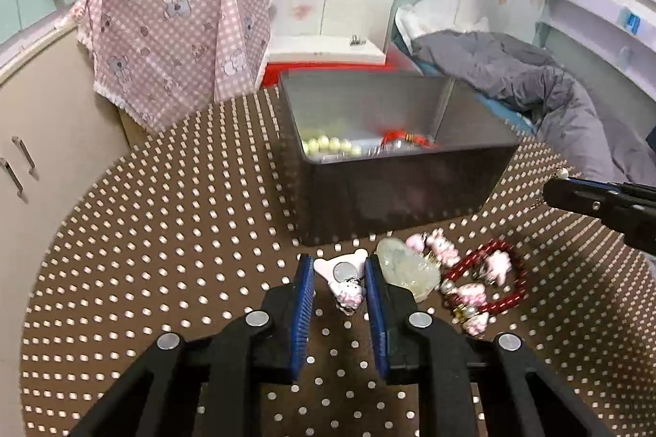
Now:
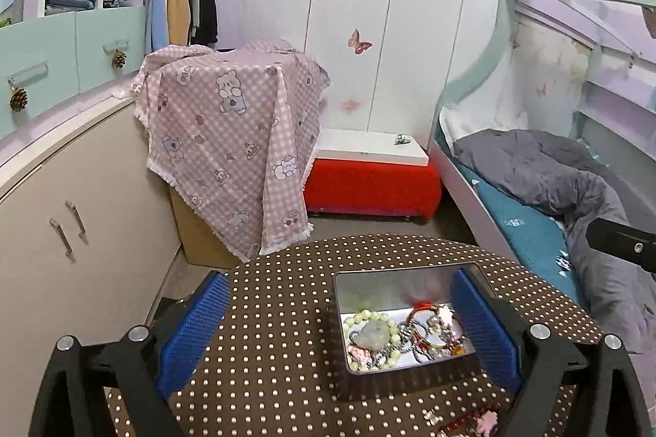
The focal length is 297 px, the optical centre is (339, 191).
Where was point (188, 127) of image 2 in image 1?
[133, 41]
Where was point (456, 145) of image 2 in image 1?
[414, 43]
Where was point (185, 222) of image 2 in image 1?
[138, 141]
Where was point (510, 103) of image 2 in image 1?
[470, 7]
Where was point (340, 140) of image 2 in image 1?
[292, 44]
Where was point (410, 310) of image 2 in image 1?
[378, 140]
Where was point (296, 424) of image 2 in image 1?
[246, 284]
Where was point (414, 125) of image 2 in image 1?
[369, 27]
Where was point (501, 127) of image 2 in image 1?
[460, 29]
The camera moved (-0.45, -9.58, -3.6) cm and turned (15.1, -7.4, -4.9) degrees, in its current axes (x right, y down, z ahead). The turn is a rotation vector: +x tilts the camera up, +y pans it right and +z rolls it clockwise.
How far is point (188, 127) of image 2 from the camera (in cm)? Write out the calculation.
In image 1: (133, 41)
Lens distortion: too large to triangulate
Depth ≈ 83.4 cm
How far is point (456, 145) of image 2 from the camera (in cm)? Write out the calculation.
In image 1: (414, 43)
Lens distortion: too large to triangulate
Depth ≈ 135.8 cm
